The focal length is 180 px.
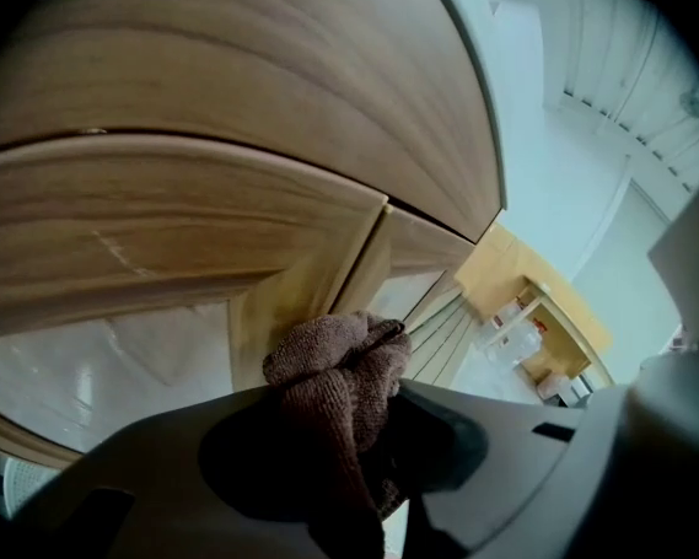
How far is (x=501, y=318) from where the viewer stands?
5.060ft

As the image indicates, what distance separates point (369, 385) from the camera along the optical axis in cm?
6.8

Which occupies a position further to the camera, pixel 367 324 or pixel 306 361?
pixel 367 324

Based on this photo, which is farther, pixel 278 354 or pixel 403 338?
pixel 403 338

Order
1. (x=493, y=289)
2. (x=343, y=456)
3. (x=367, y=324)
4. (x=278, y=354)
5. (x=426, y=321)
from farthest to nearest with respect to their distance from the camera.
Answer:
(x=493, y=289), (x=426, y=321), (x=367, y=324), (x=278, y=354), (x=343, y=456)

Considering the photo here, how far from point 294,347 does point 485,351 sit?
1849mm

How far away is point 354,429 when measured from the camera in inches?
2.36

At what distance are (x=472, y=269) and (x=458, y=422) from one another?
2.355 m

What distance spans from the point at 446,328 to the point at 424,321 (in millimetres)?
273

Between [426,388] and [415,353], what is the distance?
903mm

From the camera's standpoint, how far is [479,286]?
188.7 cm

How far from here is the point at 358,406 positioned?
0.063 meters

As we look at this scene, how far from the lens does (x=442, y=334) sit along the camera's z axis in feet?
3.667

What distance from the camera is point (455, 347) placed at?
3.577 ft

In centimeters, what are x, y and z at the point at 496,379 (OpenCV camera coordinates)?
(116.5, 75.9, 112.8)

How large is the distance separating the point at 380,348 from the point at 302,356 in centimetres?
3.9

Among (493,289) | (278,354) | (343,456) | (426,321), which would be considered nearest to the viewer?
(343,456)

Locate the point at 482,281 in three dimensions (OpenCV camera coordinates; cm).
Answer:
(150.6, 1.3, 187.5)

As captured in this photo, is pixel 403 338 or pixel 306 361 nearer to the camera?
pixel 306 361

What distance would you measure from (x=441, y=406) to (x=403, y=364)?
3.0 cm

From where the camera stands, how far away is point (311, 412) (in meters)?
0.057

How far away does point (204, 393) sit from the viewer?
0.252 feet

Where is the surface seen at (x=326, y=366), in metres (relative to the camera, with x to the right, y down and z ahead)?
(-0.010, 0.037, 0.072)
